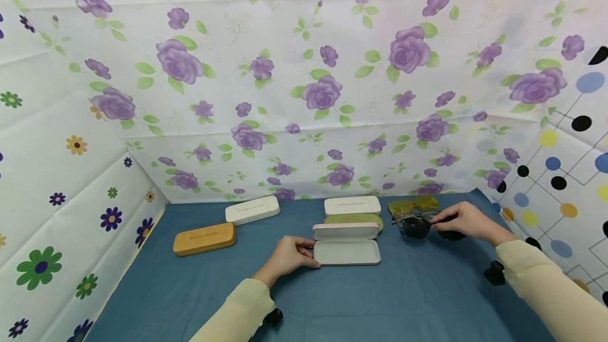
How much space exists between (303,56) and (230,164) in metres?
0.350

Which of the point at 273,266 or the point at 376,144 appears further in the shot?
the point at 376,144

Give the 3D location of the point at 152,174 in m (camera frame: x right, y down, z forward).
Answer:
(-0.436, 0.010, 0.661)

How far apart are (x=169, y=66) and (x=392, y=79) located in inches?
17.93

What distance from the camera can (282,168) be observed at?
2.105 feet

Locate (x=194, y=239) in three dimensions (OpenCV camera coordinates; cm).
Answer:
(-30.0, 20.2, 63.1)

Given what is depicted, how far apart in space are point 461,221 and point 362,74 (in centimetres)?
41.1

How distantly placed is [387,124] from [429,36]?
202 millimetres

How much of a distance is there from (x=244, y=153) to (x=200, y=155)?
0.113 metres

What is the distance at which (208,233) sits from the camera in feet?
2.114

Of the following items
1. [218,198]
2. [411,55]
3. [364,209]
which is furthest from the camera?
[218,198]

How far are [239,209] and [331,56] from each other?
516 mm

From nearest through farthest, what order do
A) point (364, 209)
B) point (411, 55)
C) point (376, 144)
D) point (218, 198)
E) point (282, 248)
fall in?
point (411, 55), point (282, 248), point (376, 144), point (364, 209), point (218, 198)

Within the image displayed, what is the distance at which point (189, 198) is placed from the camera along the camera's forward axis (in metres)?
0.749

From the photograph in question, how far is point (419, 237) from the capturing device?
560mm

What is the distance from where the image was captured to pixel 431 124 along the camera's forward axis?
56.7 cm

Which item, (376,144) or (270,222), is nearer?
(376,144)

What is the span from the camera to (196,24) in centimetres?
41.7

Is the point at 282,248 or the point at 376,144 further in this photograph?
the point at 376,144

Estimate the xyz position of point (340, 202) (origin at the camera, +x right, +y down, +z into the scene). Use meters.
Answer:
(0.102, 0.102, 0.695)

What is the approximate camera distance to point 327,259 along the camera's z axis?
22.95 inches

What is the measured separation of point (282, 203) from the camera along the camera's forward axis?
2.458ft

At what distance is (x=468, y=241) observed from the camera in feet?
1.976
